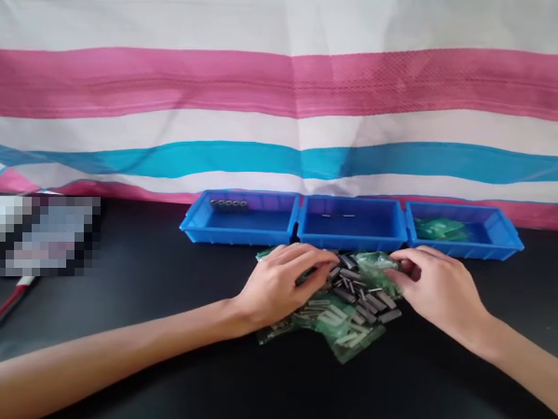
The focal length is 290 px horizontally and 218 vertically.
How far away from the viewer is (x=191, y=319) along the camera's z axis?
0.325 metres

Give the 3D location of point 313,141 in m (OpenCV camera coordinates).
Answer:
(0.039, -0.099, 0.312)

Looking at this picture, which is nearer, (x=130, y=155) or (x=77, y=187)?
(x=130, y=155)

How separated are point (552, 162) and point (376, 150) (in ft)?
0.735

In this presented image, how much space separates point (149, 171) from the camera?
0.401 metres

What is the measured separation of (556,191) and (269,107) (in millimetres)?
428

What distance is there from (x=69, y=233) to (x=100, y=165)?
0.193 m

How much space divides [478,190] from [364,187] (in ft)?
0.575

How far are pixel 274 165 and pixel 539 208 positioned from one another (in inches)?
16.80

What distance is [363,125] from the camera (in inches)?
11.35

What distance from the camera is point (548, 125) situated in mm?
253

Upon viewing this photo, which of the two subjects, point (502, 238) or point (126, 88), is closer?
point (126, 88)

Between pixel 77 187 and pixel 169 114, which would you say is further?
pixel 77 187

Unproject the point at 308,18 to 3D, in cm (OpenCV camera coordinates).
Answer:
(1.9, -17.2, 18.4)

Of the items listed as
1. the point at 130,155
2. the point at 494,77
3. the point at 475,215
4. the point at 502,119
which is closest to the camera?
the point at 494,77

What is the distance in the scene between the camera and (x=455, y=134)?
0.293 metres

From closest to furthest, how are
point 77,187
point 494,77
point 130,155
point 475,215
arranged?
1. point 494,77
2. point 130,155
3. point 475,215
4. point 77,187

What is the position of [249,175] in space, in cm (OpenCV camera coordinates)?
(-4.0, -6.4, 42.5)

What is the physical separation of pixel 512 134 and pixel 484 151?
0.132 ft

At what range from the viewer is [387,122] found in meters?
0.282

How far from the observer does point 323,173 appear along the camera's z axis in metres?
0.374

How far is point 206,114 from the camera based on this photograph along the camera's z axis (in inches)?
11.84

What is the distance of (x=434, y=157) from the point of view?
339mm
